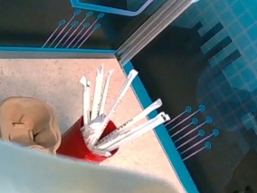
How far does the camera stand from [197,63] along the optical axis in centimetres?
93.5

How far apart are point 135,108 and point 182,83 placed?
0.486 ft

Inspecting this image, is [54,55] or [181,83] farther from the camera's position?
[181,83]

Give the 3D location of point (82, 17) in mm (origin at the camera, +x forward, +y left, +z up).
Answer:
(847, 107, 188)

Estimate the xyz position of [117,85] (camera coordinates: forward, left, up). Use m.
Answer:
(0.977, 0.029, 0.031)

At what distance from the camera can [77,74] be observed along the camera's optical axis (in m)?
0.90

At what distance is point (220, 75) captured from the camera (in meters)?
0.90

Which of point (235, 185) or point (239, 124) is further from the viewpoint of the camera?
point (239, 124)

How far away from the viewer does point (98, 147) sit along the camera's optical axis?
68.4cm

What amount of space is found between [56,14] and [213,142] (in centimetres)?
50.7

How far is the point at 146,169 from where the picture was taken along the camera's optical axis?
2.859 feet

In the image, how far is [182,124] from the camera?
98.5cm

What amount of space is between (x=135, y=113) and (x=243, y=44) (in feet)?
1.10

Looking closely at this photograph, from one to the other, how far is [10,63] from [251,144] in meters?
0.59

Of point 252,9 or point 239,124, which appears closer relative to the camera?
point 252,9

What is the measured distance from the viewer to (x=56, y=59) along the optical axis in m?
0.88

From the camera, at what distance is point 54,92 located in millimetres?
818
